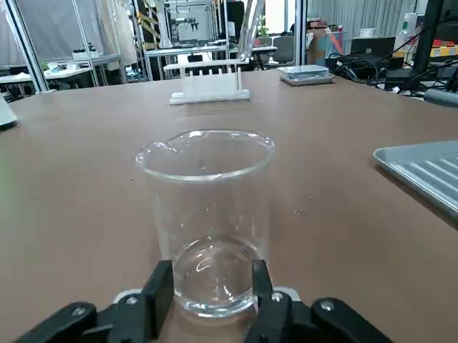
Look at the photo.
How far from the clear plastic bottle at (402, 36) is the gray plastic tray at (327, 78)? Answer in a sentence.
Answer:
They're about 56.2 cm apart.
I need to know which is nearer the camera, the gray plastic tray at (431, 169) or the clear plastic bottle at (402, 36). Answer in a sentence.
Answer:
That would be the gray plastic tray.
